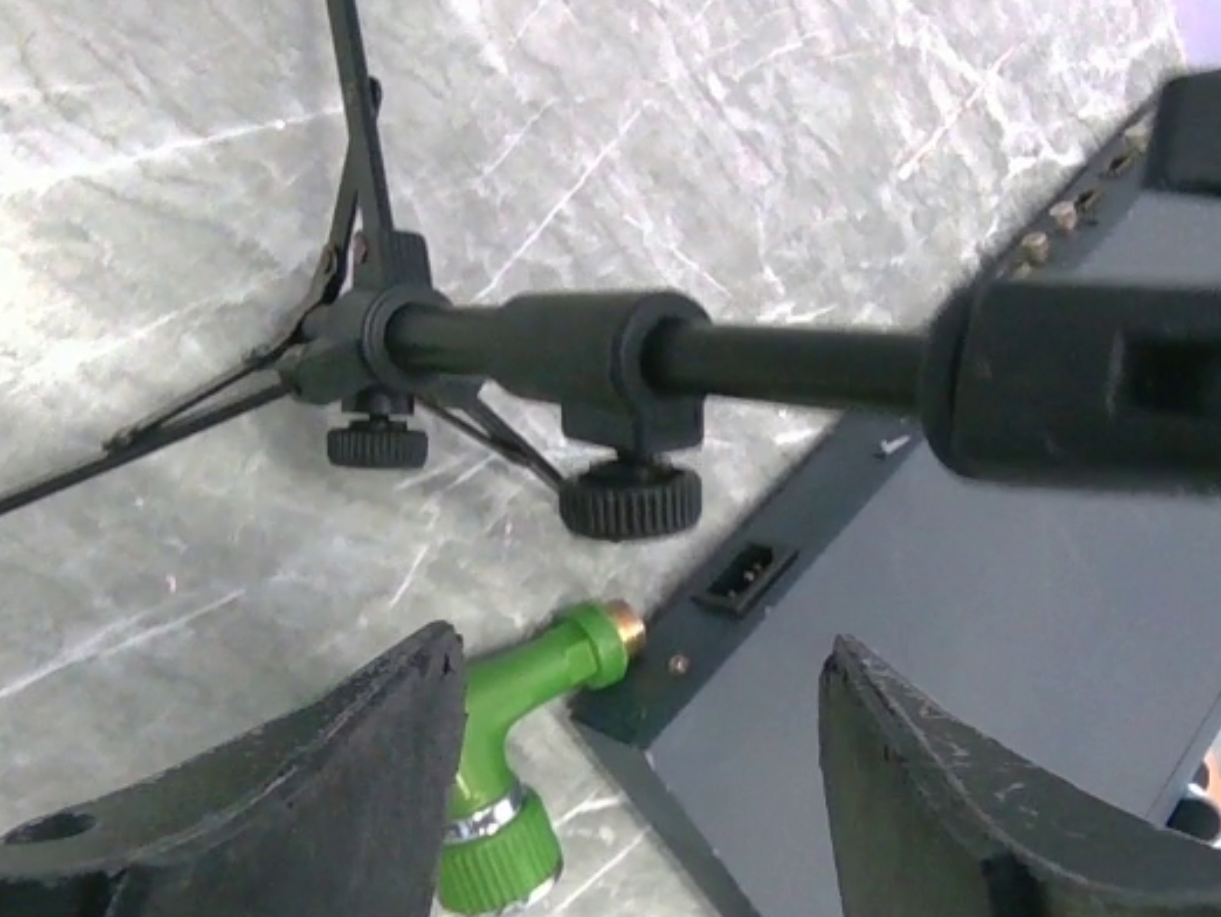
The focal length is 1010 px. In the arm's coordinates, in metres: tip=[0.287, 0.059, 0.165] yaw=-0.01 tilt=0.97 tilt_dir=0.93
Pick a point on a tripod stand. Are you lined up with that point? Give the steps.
Tripod stand: at (536, 345)
Going straight down, the gripper lands at: (274, 520)
Error right in the picture ≈ -0.003 m
Error up in the picture ≈ 0.044 m
Picture right, in the arm's axes = (cos(yaw), sin(yaw)) = (cos(-0.01), sin(-0.01)) = (1.000, -0.010)
Picture up, in the arm's axes = (-sin(yaw), cos(yaw)) = (0.010, 1.000)
Move = error right · picture right + error up · picture up = -0.003 · (1.000, -0.010) + 0.044 · (0.010, 1.000) = (-0.003, 0.044) m
Goal = tip + move = (0.287, 0.059) + (-0.003, 0.044) = (0.284, 0.103) m
Distance to move = √((-0.003)² + 0.044²) = 0.044 m
Lined up (within 0.02 m)? 0.044 ≥ 0.02, so no
